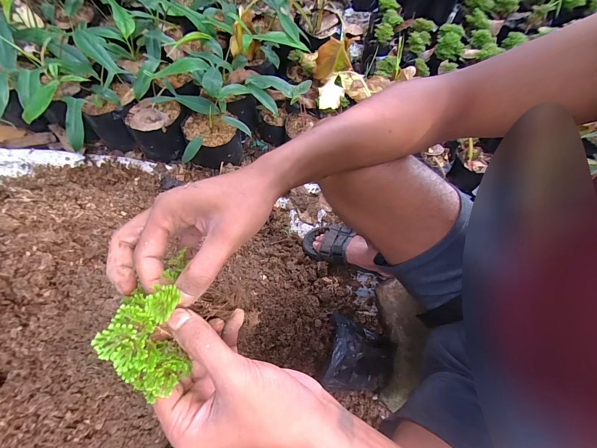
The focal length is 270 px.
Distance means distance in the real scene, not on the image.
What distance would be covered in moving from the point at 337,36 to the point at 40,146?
3.457ft

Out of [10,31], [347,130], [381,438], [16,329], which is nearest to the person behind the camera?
[381,438]

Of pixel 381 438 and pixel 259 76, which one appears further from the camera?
pixel 259 76

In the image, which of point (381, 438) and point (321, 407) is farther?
point (381, 438)

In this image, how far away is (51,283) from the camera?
483 millimetres

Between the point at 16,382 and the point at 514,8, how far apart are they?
1944mm

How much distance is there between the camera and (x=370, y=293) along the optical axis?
0.769 m

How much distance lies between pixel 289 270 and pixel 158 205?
53.9cm

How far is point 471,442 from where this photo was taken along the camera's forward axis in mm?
318

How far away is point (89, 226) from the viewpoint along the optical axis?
1.810 ft

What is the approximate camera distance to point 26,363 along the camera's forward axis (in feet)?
1.542

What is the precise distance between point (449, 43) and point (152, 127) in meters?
1.082

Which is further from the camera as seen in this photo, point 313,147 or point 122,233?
point 313,147

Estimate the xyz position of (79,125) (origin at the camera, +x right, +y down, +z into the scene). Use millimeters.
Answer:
(-576, -259, 717)

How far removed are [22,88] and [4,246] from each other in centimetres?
49.0

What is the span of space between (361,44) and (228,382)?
1429 mm

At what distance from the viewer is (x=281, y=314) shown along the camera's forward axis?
631 millimetres

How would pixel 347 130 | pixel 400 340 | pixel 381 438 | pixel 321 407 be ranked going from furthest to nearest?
pixel 400 340 → pixel 347 130 → pixel 381 438 → pixel 321 407

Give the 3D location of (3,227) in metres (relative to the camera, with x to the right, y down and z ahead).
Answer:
(-0.476, 0.005, 0.440)

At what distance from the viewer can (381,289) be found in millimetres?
720

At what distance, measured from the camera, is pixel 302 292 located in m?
0.709

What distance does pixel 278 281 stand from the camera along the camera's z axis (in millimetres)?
685

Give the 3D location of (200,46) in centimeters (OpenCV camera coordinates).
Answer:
(-32.9, -59.6, 91.4)
